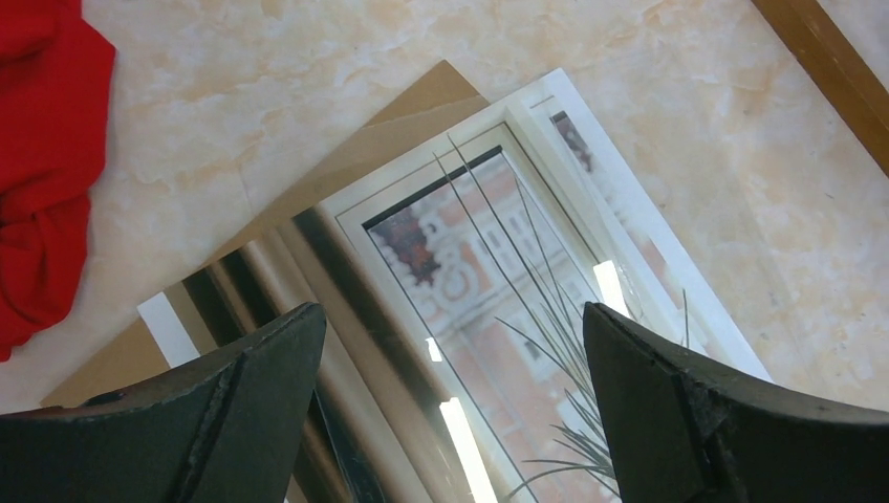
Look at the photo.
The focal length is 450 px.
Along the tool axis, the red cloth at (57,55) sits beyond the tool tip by 15.4cm.
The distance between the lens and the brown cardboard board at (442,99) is 29.0cm.
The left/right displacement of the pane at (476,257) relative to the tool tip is 1.5cm right.
